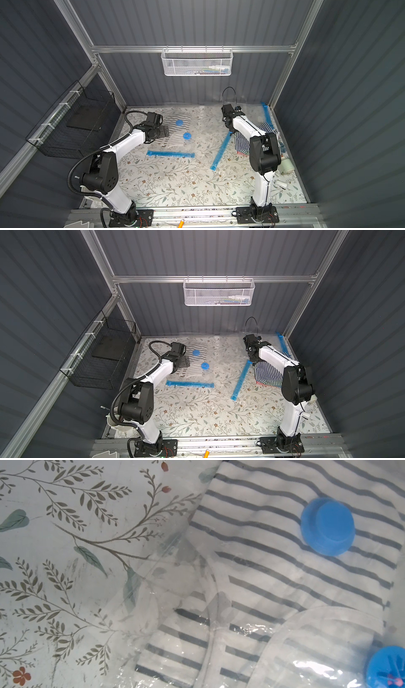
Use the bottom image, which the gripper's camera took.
The true width of the blue cap at x=327, y=526 is 2.0in.
The camera is separated from the blue cap at x=327, y=526 by 7.9in.
